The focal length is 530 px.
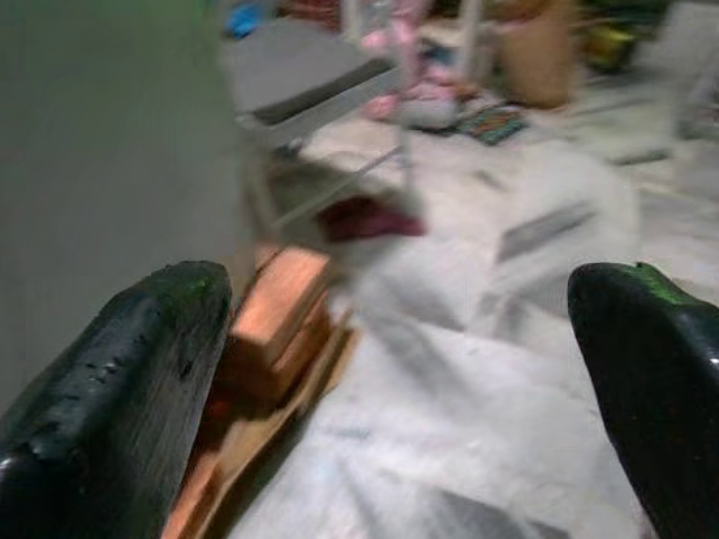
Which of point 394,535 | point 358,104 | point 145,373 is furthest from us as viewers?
point 358,104

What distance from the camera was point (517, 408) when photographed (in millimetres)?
918

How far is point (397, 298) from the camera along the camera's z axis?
1.087m

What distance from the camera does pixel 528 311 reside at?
1067 millimetres

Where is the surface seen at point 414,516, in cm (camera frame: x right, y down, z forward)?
(8.3, 36.9, 80.1)

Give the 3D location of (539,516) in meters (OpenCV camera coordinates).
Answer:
(0.272, 0.371, 0.806)

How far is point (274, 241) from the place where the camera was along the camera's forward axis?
0.919 metres

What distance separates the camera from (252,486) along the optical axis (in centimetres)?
81.8

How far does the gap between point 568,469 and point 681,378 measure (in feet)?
2.916

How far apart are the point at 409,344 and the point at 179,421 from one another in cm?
93.9

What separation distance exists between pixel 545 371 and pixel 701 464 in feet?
3.162

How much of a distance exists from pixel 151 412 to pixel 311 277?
802mm

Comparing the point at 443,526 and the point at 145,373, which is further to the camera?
the point at 443,526

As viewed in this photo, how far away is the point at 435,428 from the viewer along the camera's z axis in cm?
89.1

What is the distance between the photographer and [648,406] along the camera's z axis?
0.252 ft

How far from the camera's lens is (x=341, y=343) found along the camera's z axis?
100.1 cm

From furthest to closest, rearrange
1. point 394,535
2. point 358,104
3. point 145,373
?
point 358,104, point 394,535, point 145,373

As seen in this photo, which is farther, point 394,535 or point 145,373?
point 394,535

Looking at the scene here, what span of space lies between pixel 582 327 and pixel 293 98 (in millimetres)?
869

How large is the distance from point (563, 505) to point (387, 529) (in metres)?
0.272

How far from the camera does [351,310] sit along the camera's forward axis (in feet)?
3.294

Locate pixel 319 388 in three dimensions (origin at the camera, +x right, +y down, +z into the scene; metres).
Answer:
(-0.069, 0.206, 0.924)

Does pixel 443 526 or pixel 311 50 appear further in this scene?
pixel 311 50
